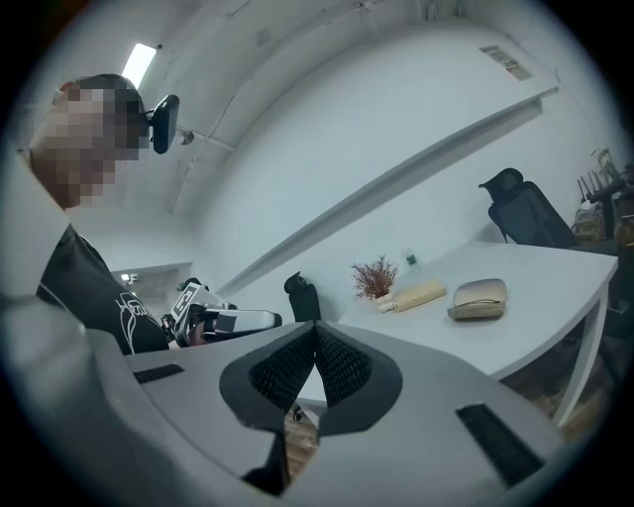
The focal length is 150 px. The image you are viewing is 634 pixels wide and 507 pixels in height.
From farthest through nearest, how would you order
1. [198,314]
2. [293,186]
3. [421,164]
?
[293,186] > [421,164] > [198,314]

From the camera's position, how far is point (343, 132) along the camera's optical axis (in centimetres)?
103.0

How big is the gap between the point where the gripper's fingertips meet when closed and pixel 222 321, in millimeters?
106

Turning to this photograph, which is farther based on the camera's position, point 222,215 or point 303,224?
point 222,215

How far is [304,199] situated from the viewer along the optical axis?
1.243 m

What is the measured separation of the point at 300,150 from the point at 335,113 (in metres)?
0.458

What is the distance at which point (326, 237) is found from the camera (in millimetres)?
1333

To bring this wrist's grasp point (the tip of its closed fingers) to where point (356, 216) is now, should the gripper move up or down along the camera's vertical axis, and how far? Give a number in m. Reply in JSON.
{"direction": "up", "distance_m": 0.342}

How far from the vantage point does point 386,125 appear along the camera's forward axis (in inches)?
34.31

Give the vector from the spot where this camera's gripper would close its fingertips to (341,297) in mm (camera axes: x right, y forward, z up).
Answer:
(224, 1217, -370)

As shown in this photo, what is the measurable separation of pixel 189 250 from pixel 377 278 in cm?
294.3

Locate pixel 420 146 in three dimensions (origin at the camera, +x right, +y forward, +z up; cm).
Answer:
(71.2, 78.8, 72.9)

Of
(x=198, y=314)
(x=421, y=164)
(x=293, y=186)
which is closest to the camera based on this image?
(x=198, y=314)

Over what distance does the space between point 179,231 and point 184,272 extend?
76.4cm

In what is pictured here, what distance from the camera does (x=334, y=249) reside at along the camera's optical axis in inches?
51.62

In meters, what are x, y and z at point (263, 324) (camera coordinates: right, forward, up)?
(-0.056, 0.140, -0.075)

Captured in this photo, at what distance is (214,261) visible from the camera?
6.742ft

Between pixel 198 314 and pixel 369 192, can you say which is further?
pixel 369 192

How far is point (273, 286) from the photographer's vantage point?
1.680m

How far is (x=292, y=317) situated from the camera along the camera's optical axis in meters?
1.608

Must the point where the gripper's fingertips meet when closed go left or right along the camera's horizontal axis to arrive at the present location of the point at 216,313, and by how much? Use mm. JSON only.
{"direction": "left", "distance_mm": 114}

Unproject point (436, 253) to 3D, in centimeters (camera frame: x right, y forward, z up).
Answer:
(88.8, 94.9, -1.3)

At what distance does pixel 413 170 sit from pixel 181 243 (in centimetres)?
331.8

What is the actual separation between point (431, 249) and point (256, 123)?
2.317 metres

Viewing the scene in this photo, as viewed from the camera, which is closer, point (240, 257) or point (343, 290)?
point (343, 290)

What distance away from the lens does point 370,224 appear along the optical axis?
1.151m

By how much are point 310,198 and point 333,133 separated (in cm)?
60.4
